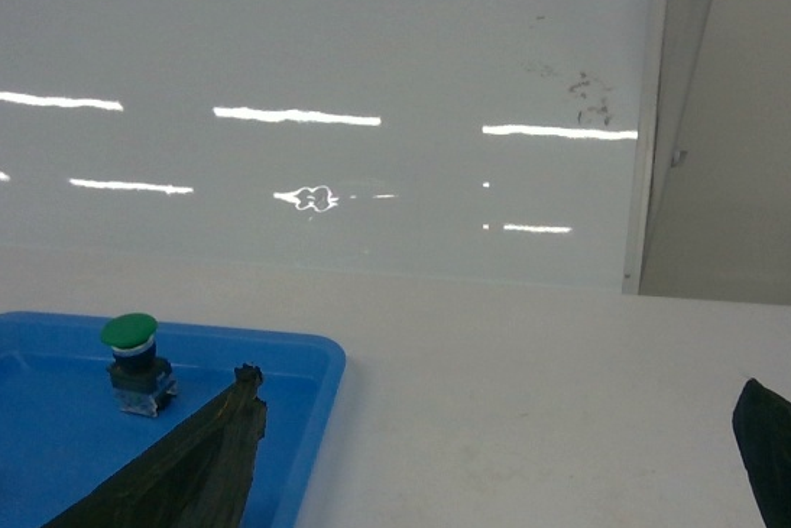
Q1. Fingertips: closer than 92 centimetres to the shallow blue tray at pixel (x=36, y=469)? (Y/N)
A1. Y

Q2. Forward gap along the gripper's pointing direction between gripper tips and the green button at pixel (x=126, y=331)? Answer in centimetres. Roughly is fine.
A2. The green button at pixel (x=126, y=331) is 25 centimetres ahead.

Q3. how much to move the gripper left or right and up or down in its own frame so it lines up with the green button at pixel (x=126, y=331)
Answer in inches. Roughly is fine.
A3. In the gripper's frame, pointing the fingers straight at the green button at pixel (x=126, y=331) calls for a shift of 10 inches to the left and 7 inches down.

